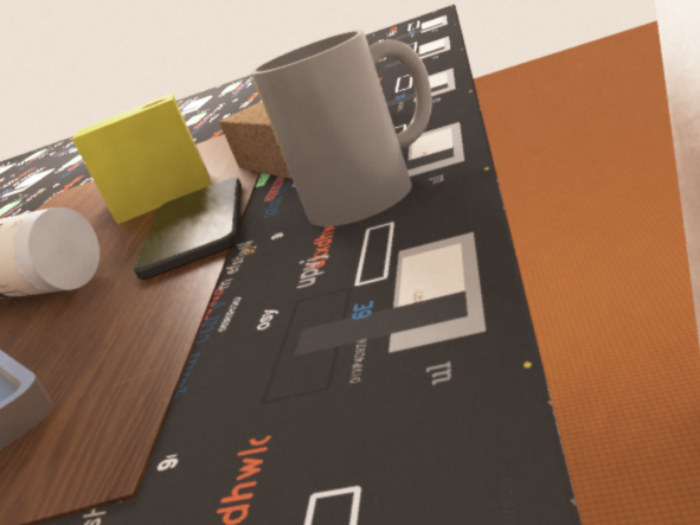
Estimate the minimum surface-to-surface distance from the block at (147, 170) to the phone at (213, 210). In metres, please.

0.026

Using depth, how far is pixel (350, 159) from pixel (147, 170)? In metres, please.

0.246

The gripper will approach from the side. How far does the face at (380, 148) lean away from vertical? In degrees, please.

0

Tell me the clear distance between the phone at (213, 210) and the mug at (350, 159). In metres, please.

0.045

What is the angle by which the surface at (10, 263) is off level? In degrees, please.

76

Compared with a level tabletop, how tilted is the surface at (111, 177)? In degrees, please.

90

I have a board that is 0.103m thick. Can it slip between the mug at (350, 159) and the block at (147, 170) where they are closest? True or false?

true

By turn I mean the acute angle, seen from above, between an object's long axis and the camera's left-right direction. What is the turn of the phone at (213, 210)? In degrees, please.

82

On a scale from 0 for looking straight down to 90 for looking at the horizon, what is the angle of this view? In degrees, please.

67

